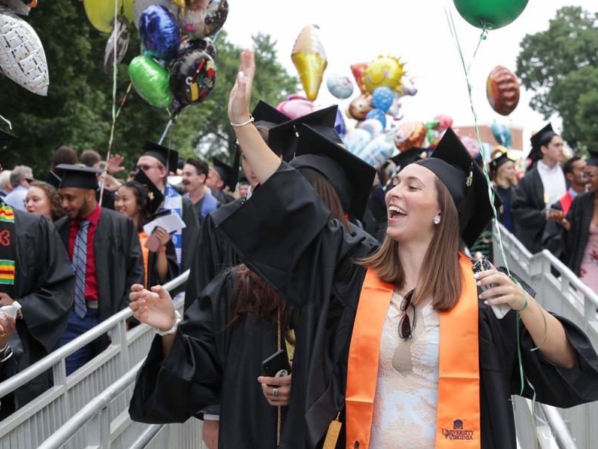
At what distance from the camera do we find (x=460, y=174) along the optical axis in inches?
132

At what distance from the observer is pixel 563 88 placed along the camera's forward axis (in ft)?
190

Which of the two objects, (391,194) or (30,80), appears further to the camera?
(30,80)

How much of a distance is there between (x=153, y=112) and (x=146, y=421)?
74.6 feet

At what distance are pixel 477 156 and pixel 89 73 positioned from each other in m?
10.4

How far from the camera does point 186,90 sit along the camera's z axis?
816 cm

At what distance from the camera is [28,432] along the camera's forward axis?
420cm

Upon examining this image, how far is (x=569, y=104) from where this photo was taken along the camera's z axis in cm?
5670

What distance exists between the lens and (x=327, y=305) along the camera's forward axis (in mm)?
3199

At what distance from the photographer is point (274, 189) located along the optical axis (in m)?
3.20

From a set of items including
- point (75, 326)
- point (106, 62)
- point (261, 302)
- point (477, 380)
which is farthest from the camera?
point (106, 62)

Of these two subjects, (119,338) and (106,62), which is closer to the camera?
(119,338)

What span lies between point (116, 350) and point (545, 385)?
2814mm

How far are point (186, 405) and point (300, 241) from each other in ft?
2.53

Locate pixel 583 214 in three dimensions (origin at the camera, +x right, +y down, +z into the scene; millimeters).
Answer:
(2448, -85, 8596)

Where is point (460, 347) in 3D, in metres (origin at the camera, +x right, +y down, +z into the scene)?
(0.48, 0.36, 2.97)

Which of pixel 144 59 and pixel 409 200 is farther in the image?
pixel 144 59

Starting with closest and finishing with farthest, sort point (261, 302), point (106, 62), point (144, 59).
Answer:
point (261, 302) < point (144, 59) < point (106, 62)

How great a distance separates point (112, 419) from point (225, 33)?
38.0 meters

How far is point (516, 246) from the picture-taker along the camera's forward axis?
37.3 feet

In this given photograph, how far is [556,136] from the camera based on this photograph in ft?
34.5

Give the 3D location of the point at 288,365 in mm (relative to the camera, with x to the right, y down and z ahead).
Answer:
(-35, 458, 3298)

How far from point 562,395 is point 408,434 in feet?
1.64
